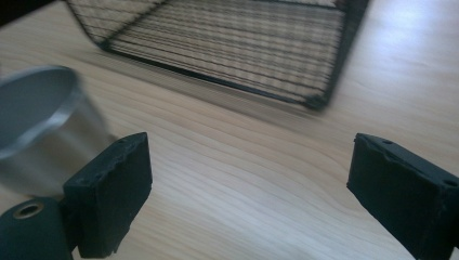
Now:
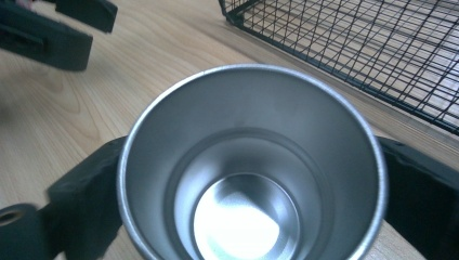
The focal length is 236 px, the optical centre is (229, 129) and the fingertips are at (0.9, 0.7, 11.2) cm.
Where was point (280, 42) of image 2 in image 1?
[151, 59]
